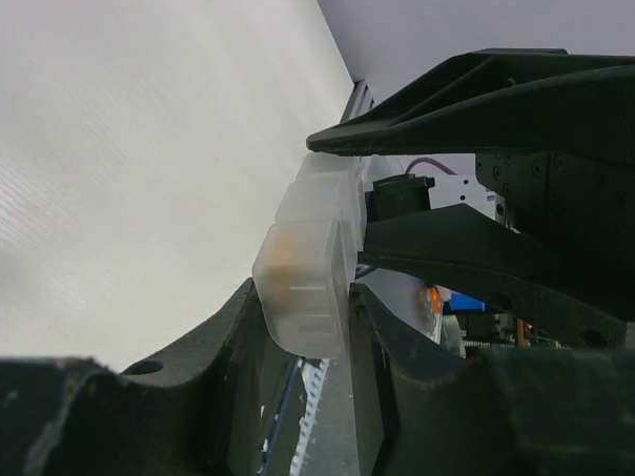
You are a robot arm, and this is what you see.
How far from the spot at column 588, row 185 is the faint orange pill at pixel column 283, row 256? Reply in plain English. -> That's roughly 0.099 metres.
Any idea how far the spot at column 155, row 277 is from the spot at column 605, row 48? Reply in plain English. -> Estimated: 0.700 metres.
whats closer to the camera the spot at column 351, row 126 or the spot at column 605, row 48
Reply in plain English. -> The spot at column 351, row 126 is in front.
